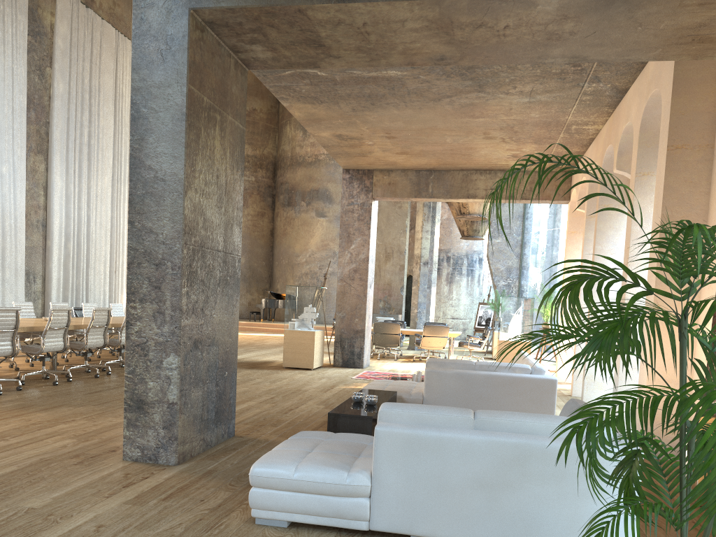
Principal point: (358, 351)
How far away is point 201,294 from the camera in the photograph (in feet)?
15.6

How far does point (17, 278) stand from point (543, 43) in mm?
13501

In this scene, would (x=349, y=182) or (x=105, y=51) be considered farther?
(x=105, y=51)

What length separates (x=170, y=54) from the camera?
4353mm

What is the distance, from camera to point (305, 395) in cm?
829

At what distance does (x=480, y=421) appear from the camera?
10.8ft

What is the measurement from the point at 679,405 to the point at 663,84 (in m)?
4.85

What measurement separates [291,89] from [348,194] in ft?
14.4

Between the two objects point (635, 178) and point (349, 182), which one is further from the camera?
point (349, 182)

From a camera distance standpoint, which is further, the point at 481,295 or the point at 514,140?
the point at 481,295

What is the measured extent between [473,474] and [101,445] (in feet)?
10.8

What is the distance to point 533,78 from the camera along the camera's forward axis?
681 centimetres

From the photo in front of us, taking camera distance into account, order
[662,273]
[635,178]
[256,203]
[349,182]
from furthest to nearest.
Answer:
1. [256,203]
2. [349,182]
3. [635,178]
4. [662,273]

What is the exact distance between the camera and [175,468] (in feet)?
14.7

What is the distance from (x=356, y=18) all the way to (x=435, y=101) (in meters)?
3.65

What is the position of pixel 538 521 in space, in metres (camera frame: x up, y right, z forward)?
(-0.87, 0.92, 3.14)

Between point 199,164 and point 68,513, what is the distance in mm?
2615

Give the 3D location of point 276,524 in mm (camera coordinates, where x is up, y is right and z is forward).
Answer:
(-967, -455, 3431)

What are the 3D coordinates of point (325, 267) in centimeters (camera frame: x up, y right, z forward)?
(354, -137, 2585)

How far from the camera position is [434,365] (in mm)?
6592

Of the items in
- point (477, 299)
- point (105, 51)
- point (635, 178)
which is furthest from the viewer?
point (477, 299)

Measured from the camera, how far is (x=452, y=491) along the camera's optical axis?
321cm

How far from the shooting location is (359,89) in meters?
7.45
